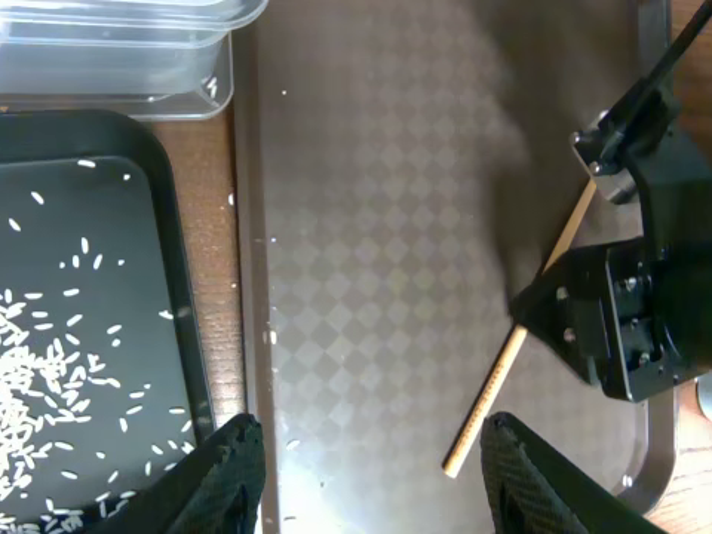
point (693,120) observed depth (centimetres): 35.7
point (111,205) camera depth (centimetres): 22.2
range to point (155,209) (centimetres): 22.8
